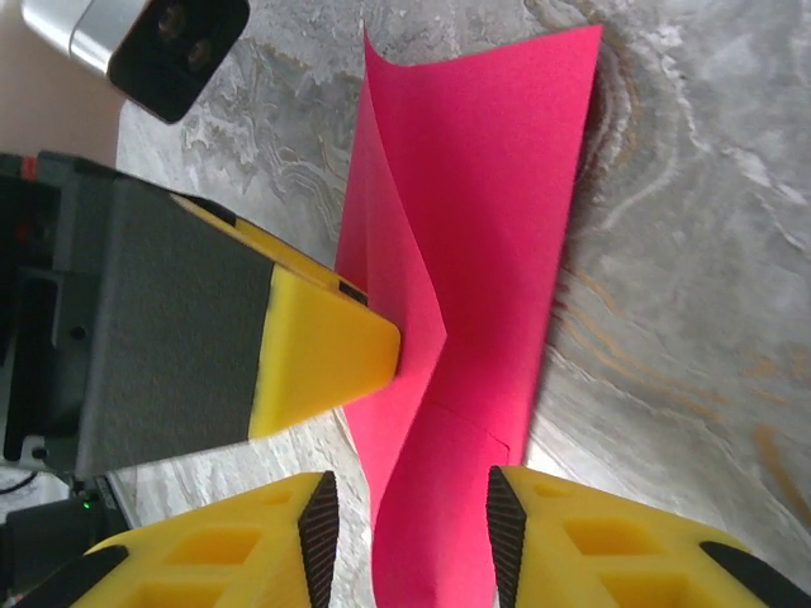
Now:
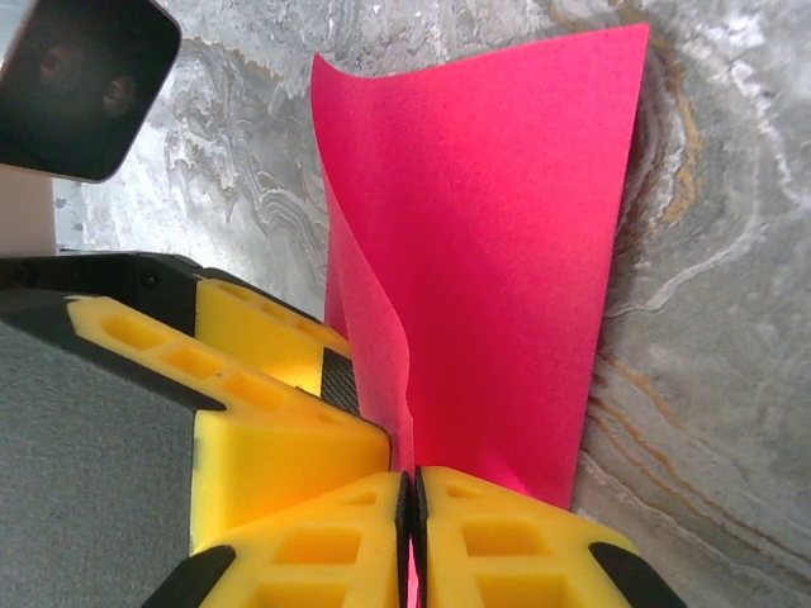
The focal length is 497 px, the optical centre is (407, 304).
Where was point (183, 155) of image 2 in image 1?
[201, 136]
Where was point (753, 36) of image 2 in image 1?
[675, 39]
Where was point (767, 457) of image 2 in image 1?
[677, 326]
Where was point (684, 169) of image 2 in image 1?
[629, 128]
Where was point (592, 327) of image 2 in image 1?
[560, 246]
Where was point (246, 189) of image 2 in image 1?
[266, 163]
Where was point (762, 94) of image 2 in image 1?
[680, 77]
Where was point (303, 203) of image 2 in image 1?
[322, 172]
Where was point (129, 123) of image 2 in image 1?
[202, 78]
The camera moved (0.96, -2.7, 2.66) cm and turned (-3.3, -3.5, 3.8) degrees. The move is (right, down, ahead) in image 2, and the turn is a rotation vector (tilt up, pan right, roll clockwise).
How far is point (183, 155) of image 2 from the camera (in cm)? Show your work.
In image 1: (201, 136)
Lens distortion: small
With the camera's turn undone = (201, 136) rotated by (3.3, 3.5, -3.8) degrees = (220, 121)
Shift in x = 220 - 183 = 37 px
Pixels from centre = 220 - 407 = -187 px
Depth = (focal length * move right - pixels from centre * move ahead) / shift = (497 * 0.96 - (-187) * 2.66) / 37 = (477.12 - (-497.42)) / 37 = 974.54 / 37 = 26.3 cm
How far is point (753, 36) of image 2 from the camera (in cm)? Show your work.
In image 1: (675, 39)
Lens distortion: small
With the camera's turn undone = (675, 39) rotated by (3.3, 3.5, -3.8) degrees = (705, -29)
Shift in y = -29 - 36 = -65 px
Pixels from centre = -29 - 304 = -333 px
Depth = (focal length * move down - pixels from centre * move ahead) / shift = (497 * (-2.7) - (-333) * 2.66) / (-65) = (-1341.9 - (-885.78)) / (-65) = -456.12 / (-65) = 7.0 cm
